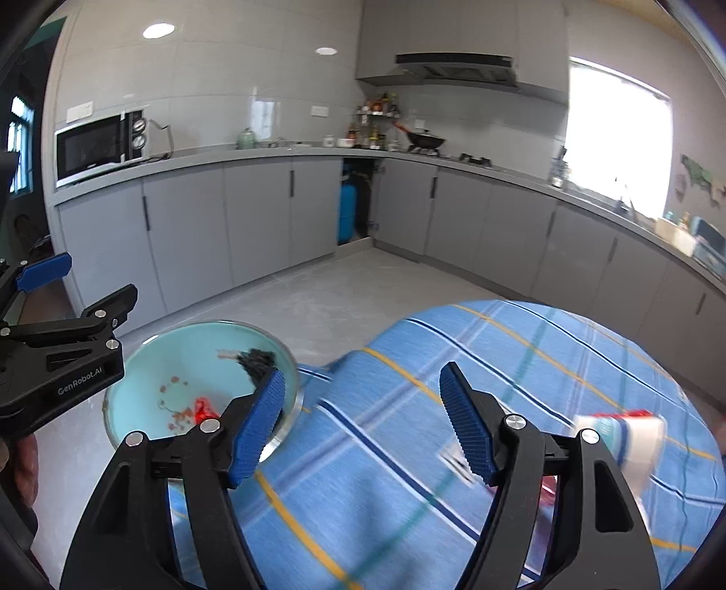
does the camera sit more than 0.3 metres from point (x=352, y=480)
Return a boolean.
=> false
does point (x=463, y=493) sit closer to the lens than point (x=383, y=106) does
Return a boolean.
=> true
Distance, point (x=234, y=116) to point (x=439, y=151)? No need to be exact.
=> approximately 1.6 metres
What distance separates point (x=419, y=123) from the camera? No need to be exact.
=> approximately 2.1 metres
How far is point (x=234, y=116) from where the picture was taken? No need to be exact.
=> approximately 1.4 metres
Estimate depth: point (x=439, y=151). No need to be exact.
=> approximately 2.1 metres
